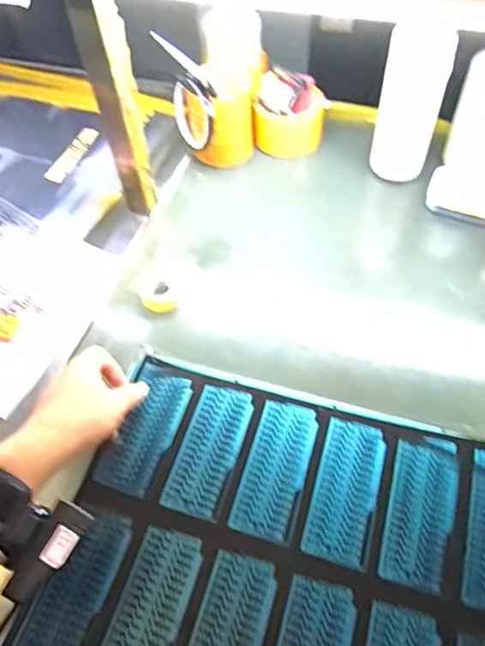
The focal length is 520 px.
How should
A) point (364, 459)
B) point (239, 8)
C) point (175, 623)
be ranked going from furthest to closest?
point (239, 8) → point (364, 459) → point (175, 623)

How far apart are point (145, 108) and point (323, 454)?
575mm

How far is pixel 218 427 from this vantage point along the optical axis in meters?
0.497

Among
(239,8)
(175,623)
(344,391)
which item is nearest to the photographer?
(175,623)

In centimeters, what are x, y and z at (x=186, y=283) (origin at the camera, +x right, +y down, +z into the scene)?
(-6.6, -4.7, 60.7)

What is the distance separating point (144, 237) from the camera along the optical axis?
64.2 cm

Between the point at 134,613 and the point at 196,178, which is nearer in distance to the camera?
the point at 134,613

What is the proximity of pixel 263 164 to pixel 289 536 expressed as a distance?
1.618 ft

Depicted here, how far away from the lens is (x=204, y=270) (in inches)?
24.48

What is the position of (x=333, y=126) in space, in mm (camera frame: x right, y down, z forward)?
(130, -280, 738)

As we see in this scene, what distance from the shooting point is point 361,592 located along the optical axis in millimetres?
414

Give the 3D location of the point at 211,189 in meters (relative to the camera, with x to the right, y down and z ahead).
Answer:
(-0.042, -0.180, 0.699)

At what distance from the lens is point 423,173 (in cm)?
67.4

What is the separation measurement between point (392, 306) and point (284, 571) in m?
0.310

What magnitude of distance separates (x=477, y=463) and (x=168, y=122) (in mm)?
585

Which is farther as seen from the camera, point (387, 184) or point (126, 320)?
point (387, 184)

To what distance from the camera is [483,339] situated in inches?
21.50

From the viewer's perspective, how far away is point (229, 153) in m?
0.722

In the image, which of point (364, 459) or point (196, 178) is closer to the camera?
point (364, 459)

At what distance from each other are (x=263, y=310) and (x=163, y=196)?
0.219m

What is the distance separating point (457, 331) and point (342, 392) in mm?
146

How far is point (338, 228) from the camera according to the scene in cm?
66.6

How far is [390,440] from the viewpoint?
0.479m
